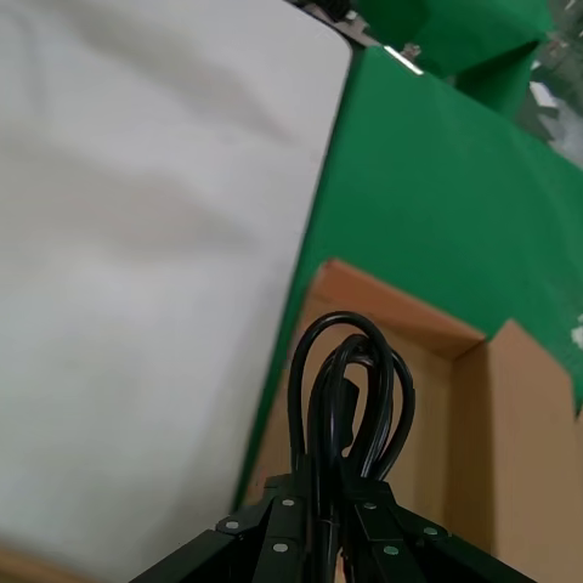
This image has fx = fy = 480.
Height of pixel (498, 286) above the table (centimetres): 0.0
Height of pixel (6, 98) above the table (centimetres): 0.0
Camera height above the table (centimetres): 34.4
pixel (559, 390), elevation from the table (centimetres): 1.7
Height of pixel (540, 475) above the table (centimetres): 2.8
